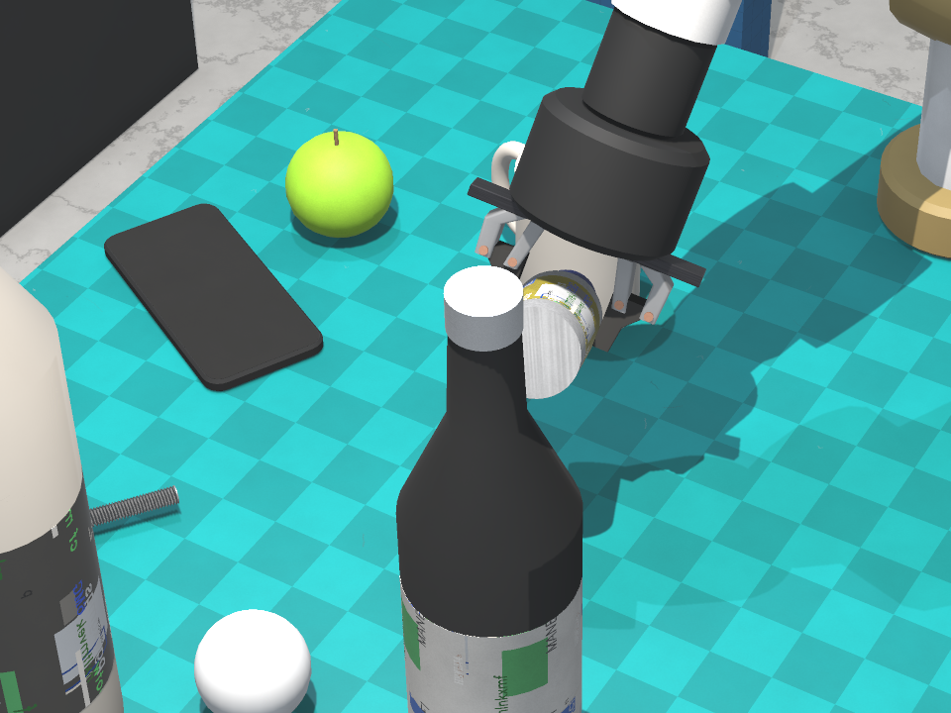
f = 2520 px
Question: The bottle near <489, 529> and the ball near <253, 664>: which is further from the camera?
A) the ball
B) the bottle
Answer: A

Question: Checking: how far is pixel <910, 11> from my camera right now?
A) 1.36 m
B) 0.64 m
Answer: A

Question: How far into the scene is pixel <896, 464>, counting from the camera?
A) 1.30 m
B) 2.47 m
Answer: A

Question: If I drew a straight line from the bottle near <489, 529> to the ball near <253, 664>, how long would it be?
A) 0.13 m
B) 0.20 m
Answer: B

Question: Guess how far the bolt near <134, 505> is from the lens.
A) 0.74 m
B) 1.27 m
Answer: B

Question: Pixel <576, 651> — depth?
A) 2.65 m
B) 1.68 m
C) 1.06 m
D) 4.20 m
Answer: C

Question: How far off is pixel <875, 353> from whoever took this picture?
A) 1.37 m
B) 0.40 m
C) 0.22 m
D) 0.74 m
Answer: A

